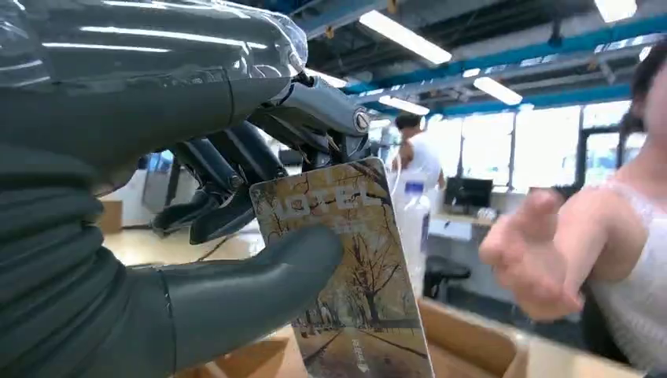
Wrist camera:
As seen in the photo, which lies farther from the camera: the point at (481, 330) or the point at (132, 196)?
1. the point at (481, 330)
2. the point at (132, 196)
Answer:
2
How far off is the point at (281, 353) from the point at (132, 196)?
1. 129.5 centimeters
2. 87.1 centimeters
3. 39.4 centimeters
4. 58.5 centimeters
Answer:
1
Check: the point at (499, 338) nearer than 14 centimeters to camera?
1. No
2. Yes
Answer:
1
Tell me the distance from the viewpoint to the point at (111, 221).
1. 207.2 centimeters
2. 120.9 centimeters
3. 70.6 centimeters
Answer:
2
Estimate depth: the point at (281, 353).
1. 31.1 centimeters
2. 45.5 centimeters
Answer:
1
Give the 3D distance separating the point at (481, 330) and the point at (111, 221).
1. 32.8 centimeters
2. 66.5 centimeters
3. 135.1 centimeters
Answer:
3
